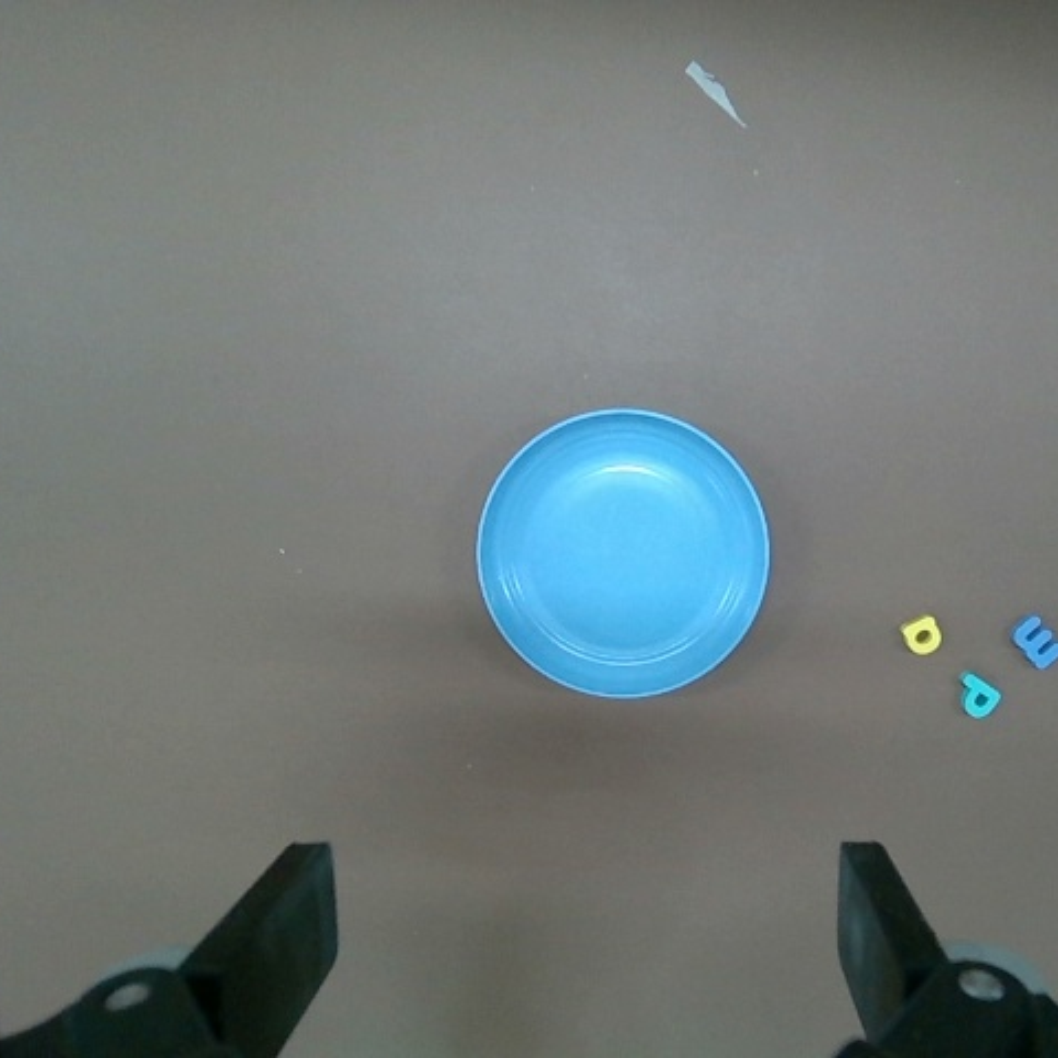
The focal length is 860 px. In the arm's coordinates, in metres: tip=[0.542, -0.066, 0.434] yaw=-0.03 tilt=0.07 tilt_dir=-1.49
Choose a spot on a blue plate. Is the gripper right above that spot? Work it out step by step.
Blue plate: pixel (624, 534)
Spot straight below the gripper: (624, 529)
Gap right in the image ≈ 0.001 m
Gap up in the image ≈ -0.003 m
Image right, in the arm's axes = (cos(yaw), sin(yaw)) = (cos(-0.03), sin(-0.03)) = (1.000, -0.030)
Image up, in the arm's axes = (-sin(yaw), cos(yaw)) = (0.030, 1.000)
Move = gap right · image right + gap up · image up = 0.001 · (1.000, -0.030) + (-0.003) · (0.030, 1.000) = (0.001, -0.003) m
Goal = tip + move = (0.542, -0.066) + (0.001, -0.003) = (0.543, -0.069) m
Distance to move = √(0.001² + (-0.003)²) = 0.003 m
Lined up (within 0.02 m)? 0.003 < 0.02, so yes
